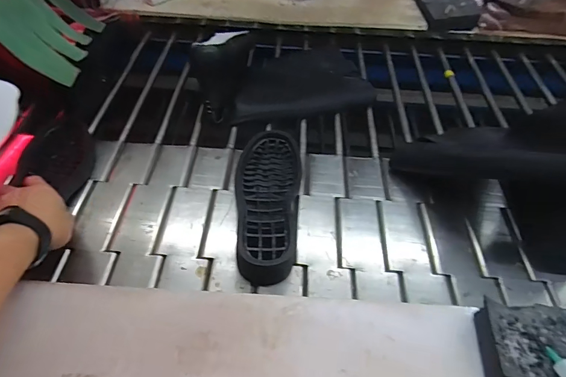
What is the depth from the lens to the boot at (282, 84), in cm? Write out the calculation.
Edges: (205, 105), (375, 88)
Physical span across the line of sight ~ 33.8 cm
Apparent span = sqrt((375 - 205)**2 + (105 - 88)**2) = 171 px
Focal length ~ 370 px
Depth = focal length * physical span / apparent span = 370 * 33.8 / 171 = 73.1 cm
